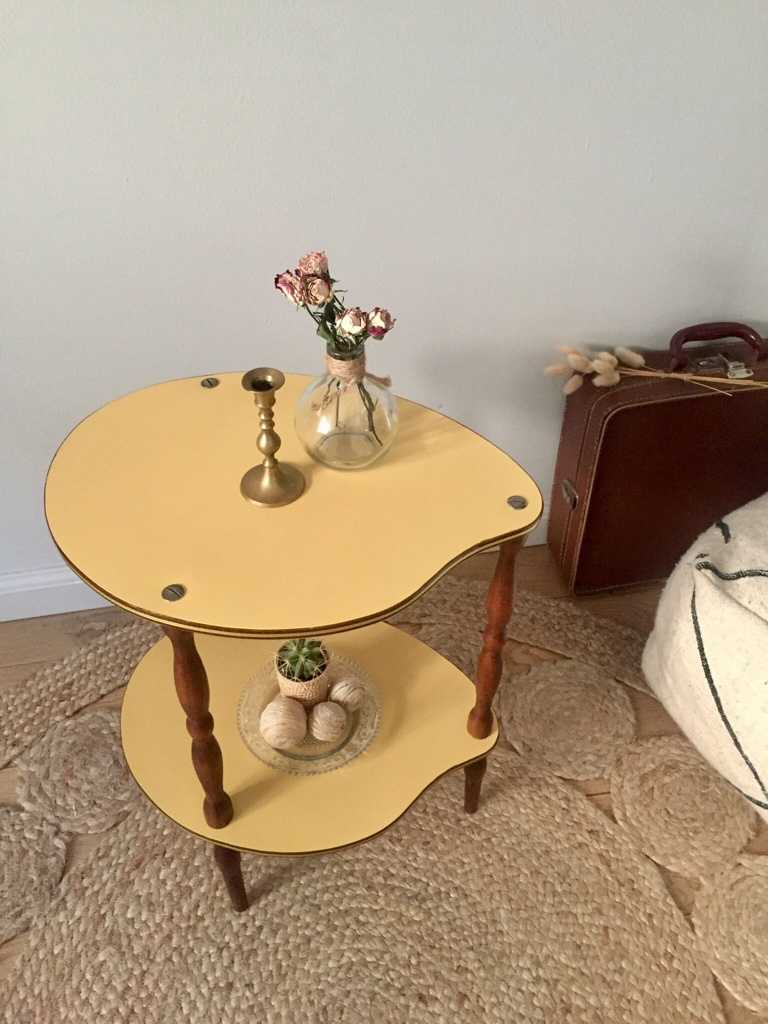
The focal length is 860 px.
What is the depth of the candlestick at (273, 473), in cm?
72.6
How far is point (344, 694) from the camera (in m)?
0.987
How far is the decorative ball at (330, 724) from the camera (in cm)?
98.3
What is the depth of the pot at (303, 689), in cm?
99.7
